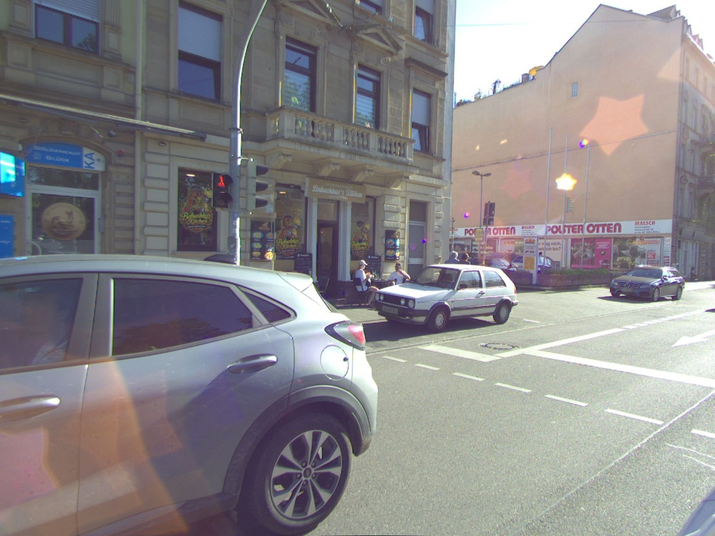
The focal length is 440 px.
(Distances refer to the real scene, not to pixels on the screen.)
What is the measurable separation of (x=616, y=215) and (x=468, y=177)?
17.5 m

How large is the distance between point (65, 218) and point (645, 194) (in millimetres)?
37949

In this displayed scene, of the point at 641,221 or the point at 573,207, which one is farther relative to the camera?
the point at 573,207

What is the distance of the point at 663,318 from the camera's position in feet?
40.1

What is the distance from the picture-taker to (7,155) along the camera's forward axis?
794cm

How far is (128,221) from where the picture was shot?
31.5ft

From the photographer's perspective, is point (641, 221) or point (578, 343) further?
point (641, 221)

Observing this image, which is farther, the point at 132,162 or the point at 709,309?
the point at 709,309

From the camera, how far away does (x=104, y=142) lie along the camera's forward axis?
9.27 m

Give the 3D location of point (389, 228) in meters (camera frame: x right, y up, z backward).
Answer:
(1.01, 1.21, -13.97)

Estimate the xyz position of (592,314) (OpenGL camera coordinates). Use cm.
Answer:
(723, -138, -1337)

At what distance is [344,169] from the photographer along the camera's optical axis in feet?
42.4

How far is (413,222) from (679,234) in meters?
28.3

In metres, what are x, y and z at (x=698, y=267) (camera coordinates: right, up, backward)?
(28.47, 0.05, -35.91)

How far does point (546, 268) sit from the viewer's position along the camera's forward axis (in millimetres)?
22605

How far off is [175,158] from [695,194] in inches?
1590

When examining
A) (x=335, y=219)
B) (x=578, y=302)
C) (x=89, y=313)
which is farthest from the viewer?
(x=578, y=302)

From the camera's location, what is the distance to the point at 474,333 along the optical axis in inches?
381

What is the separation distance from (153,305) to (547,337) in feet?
28.1

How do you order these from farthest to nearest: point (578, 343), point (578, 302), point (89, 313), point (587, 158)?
point (587, 158), point (578, 302), point (578, 343), point (89, 313)

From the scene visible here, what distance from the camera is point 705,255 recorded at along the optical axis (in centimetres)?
3696

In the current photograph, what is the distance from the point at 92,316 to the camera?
2263 millimetres

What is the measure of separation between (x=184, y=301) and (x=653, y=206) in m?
39.4
